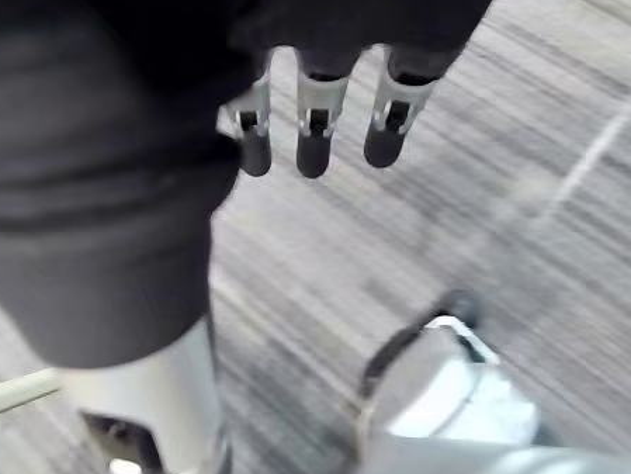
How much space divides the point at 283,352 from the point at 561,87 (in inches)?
20.18

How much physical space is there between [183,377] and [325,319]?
55.1cm

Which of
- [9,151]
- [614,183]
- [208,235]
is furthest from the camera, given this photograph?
[614,183]

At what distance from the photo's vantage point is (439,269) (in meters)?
0.57

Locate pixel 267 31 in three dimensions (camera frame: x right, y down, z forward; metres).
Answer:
(-0.007, -0.028, 0.058)

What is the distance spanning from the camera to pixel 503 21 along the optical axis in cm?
56.2

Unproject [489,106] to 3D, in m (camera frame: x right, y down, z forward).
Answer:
(0.229, -0.173, 0.562)

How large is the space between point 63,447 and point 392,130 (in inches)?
32.74

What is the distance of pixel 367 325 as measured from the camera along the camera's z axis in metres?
0.59

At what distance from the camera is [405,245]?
583 mm

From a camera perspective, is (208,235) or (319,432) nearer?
(208,235)

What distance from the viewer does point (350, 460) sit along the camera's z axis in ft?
1.93

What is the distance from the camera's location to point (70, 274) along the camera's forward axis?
4.9 centimetres

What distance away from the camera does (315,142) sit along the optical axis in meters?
0.17

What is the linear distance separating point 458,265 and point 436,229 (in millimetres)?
54

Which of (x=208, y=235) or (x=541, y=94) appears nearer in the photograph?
(x=208, y=235)

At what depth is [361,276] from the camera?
596 mm

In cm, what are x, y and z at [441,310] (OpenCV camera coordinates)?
(16.6, 9.6, 56.8)

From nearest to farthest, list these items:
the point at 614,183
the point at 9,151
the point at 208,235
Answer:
the point at 9,151, the point at 208,235, the point at 614,183

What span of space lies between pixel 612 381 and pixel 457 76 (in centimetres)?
42.3

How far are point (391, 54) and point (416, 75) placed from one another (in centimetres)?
1.0

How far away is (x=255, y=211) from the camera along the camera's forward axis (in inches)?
25.25
